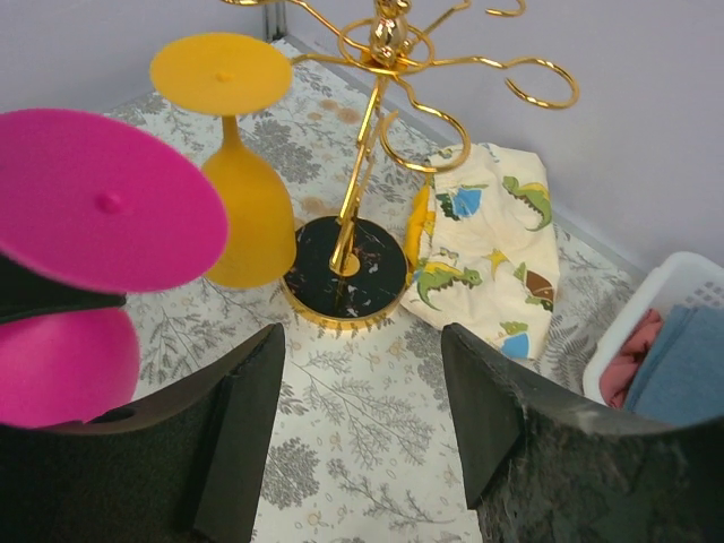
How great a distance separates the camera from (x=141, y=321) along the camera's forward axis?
0.47 meters

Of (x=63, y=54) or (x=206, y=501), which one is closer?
(x=206, y=501)

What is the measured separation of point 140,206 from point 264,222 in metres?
0.17

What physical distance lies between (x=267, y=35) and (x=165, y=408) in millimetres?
916

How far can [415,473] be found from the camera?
1.405 feet

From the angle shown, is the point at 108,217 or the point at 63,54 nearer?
the point at 108,217

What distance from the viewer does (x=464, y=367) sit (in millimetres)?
118

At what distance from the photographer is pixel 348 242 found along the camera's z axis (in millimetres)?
497

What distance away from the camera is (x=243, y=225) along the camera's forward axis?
0.30 meters

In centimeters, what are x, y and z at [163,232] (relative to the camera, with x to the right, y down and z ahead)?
(-6.6, -1.4, 14.3)

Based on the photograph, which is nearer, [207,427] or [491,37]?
[207,427]

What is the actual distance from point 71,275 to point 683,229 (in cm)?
65.6

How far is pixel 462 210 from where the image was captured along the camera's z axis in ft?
1.81

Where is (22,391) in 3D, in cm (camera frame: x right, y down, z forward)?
(-12.5, 4.2, 15.9)

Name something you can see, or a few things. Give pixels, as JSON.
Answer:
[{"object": "wine glass rack", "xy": [345, 272]}]

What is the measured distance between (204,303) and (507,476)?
0.46 meters

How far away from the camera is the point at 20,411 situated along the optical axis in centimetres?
16.2

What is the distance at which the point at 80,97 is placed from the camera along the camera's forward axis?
65.8 centimetres
